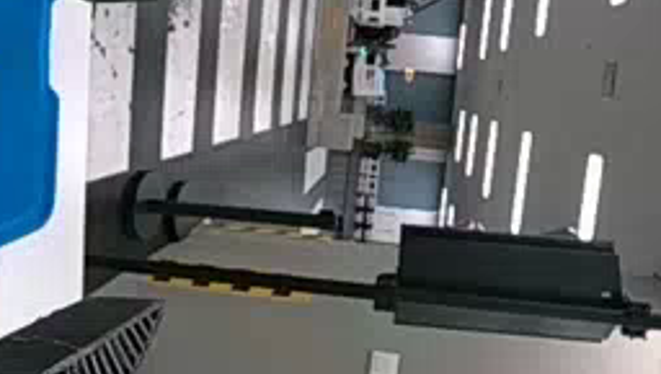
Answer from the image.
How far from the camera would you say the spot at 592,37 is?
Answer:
471.6 centimeters
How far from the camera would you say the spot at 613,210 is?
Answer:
394.3 centimeters
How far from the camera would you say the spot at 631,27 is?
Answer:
392.0 centimeters
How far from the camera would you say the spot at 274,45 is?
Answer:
476.4 centimeters
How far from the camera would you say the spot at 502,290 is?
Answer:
178.0 centimeters
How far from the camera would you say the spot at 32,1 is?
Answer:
47.8 centimeters
